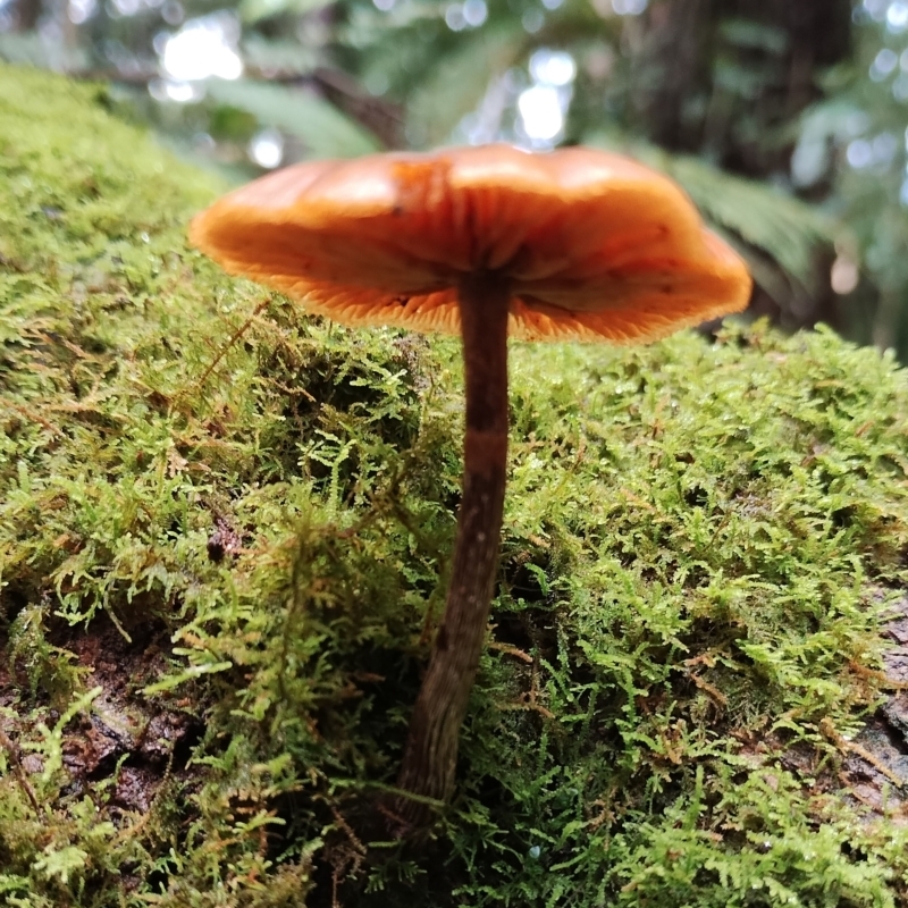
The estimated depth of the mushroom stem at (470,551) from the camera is 3.6 inches.
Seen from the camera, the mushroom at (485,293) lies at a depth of 3.6 inches.
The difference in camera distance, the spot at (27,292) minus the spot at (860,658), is 0.9 inches.
